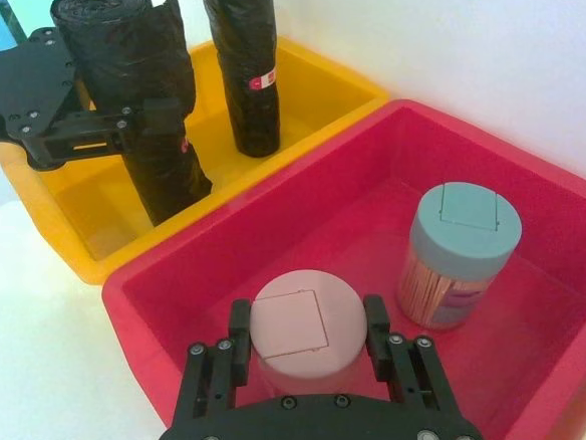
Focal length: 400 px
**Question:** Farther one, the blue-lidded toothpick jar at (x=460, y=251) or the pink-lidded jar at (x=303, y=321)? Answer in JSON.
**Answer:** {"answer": "blue-lidded toothpick jar"}

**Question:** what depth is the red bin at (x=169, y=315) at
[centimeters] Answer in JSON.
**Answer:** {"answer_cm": 22.6}

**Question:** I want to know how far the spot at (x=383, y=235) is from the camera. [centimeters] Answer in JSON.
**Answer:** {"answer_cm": 28.1}

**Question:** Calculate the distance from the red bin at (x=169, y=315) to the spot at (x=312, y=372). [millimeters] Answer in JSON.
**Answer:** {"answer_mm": 117}

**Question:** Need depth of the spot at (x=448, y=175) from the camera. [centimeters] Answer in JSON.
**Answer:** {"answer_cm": 27.1}

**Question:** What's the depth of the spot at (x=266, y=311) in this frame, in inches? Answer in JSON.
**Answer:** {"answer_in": 6.0}

